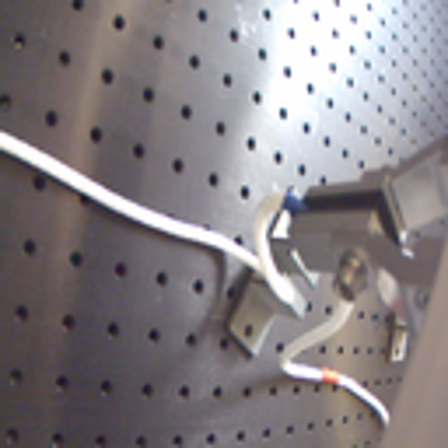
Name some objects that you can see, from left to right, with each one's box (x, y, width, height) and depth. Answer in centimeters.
- white cable: [0, 133, 259, 137], 15.0 cm
- metal bracket: [228, 273, 76, 84], 24.1 cm
- white cable: [340, 374, 48, 53], 33.0 cm
- metal bracket: [388, 315, 22, 49], 35.4 cm

